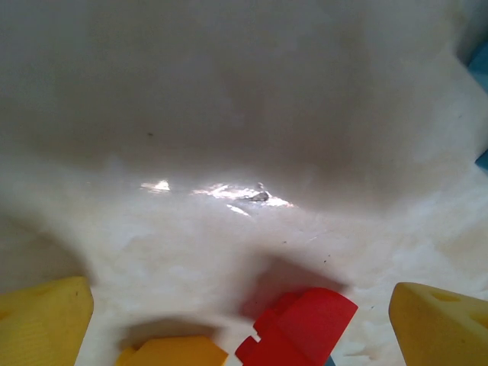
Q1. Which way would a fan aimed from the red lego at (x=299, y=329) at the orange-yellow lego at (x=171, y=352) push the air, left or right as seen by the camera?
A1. left

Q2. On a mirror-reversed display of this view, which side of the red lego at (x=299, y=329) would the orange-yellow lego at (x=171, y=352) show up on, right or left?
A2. right

